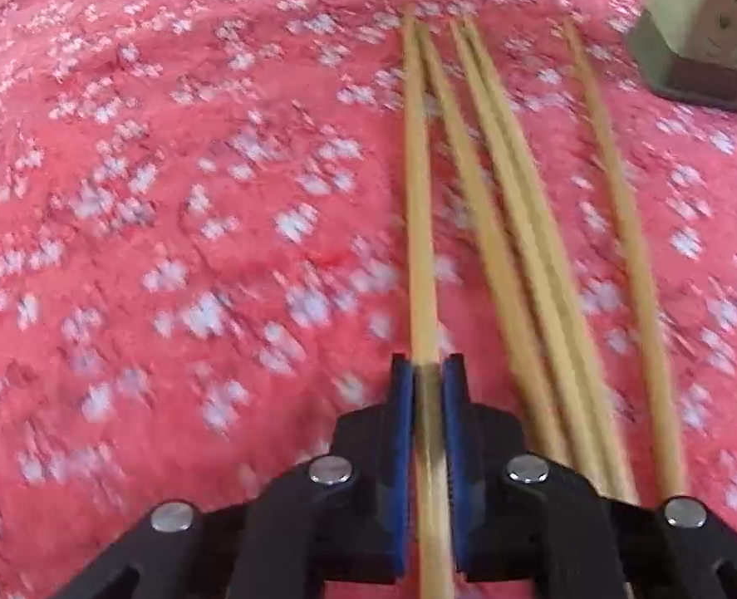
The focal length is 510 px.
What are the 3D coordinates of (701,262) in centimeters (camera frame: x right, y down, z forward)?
(11.4, -1.0, 14.8)

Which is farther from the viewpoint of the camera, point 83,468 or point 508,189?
point 508,189

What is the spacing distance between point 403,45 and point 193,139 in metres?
0.099

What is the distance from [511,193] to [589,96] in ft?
0.232

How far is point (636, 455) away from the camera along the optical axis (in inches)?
4.74

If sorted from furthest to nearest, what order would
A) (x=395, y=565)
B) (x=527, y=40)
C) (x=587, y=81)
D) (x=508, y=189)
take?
(x=527, y=40)
(x=587, y=81)
(x=508, y=189)
(x=395, y=565)

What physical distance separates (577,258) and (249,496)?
11.8 centimetres

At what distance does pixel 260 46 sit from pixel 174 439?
0.549ft

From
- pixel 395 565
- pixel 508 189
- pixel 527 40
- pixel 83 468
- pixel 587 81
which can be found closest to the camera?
pixel 395 565

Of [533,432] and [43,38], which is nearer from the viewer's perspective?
[533,432]

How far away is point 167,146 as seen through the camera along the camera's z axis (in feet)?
0.569

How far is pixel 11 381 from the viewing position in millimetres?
130

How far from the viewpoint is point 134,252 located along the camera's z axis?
152mm

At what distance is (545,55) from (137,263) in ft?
0.623

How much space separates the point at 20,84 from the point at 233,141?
0.142 metres

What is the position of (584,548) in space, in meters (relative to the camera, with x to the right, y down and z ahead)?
(0.027, 0.034, 0.058)

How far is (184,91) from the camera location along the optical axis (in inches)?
7.45

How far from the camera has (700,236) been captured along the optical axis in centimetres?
15.3

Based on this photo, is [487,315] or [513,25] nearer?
[487,315]

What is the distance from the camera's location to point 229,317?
14.1cm

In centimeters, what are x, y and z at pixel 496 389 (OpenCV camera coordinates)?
(3.4, 2.4, 13.2)

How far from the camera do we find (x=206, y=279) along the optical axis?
14.7cm

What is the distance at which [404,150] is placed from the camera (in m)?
0.171
